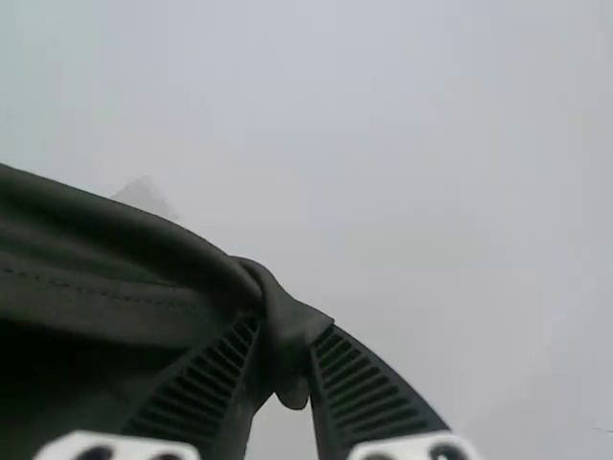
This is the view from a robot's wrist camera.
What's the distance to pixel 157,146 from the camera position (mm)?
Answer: Approximately 518 millimetres
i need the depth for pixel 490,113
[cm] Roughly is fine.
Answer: Approximately 51 centimetres
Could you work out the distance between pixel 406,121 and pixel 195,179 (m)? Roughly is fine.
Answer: Approximately 0.26 metres
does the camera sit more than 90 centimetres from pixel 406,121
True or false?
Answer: False
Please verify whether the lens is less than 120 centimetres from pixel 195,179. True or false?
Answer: True
